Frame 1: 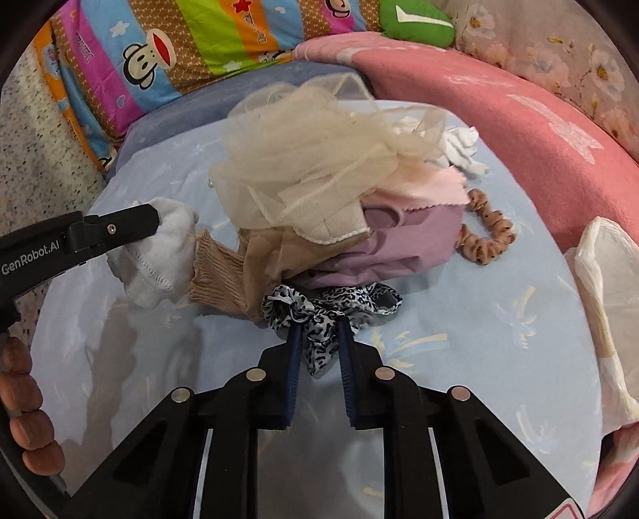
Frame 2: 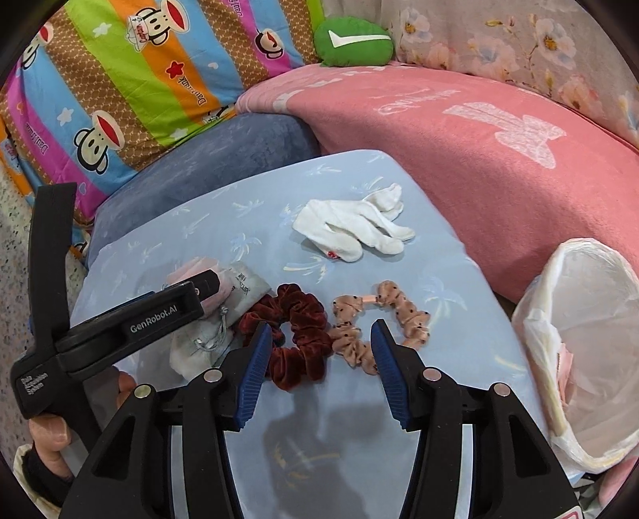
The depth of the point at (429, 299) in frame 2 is 19 cm.
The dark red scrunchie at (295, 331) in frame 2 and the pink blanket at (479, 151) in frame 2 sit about 32 cm from each other.
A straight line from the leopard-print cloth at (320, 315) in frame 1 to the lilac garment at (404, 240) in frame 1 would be 6 cm long.
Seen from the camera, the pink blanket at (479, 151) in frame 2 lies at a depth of 26 cm.
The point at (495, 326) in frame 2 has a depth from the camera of 16 cm.
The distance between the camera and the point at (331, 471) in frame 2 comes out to 12 cm.
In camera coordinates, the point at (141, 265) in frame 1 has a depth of 11 cm.
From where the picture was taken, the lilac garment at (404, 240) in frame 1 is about 12 cm away.
